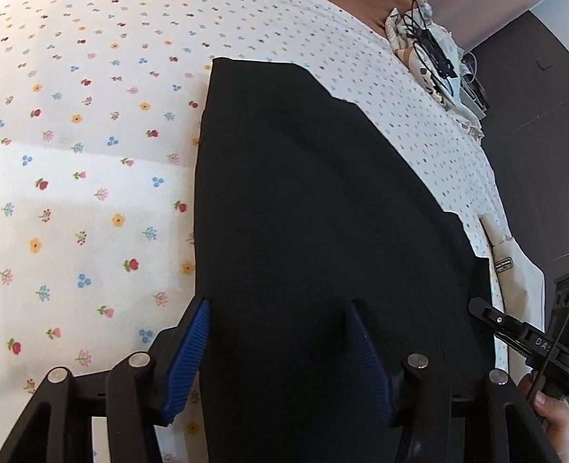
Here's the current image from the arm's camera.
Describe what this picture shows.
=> A piece of black cloth lies on a white fabric with small colorful flowers, with dark gripper parts at the bottom and right edges and a hand at the lower right.
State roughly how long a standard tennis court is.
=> About 24 meters (78 feet)
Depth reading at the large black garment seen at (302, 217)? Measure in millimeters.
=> 150 mm.
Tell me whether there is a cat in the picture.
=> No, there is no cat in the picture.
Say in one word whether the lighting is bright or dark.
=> Bright
